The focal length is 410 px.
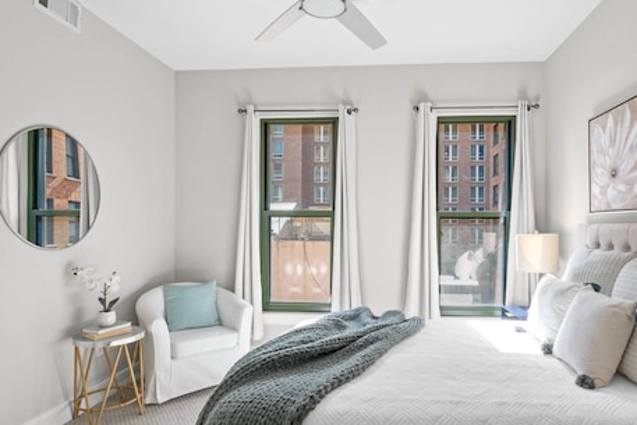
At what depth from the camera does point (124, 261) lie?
11.4ft

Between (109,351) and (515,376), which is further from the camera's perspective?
(109,351)

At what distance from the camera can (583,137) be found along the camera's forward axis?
282cm

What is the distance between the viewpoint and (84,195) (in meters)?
3.06

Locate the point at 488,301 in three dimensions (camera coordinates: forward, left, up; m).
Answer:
(3.71, -1.61, -0.85)

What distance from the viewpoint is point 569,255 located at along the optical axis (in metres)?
2.99

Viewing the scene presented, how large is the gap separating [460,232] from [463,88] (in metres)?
1.33

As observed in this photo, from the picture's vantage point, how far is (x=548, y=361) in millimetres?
1813

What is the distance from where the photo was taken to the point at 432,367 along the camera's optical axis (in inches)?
71.6

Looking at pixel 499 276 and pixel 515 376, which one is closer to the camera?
pixel 515 376

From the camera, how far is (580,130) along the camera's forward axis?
287 cm

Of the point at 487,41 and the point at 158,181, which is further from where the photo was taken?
the point at 158,181

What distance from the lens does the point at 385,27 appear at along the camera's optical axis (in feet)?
10.3

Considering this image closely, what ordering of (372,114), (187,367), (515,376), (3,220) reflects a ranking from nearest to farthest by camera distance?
(515,376) < (3,220) < (187,367) < (372,114)

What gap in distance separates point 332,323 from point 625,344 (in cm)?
139

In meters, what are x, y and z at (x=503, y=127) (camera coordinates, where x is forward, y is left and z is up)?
(3.74, -1.76, 0.80)

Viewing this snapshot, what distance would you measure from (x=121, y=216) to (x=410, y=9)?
2673 millimetres

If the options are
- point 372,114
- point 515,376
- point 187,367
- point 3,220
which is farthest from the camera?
point 372,114

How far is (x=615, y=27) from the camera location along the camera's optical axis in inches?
95.1

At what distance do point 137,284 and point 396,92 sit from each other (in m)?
2.82

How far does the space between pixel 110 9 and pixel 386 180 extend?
2.46 m

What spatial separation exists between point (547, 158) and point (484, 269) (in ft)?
3.82

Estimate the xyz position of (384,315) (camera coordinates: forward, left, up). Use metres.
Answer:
(2.70, -0.45, -0.69)
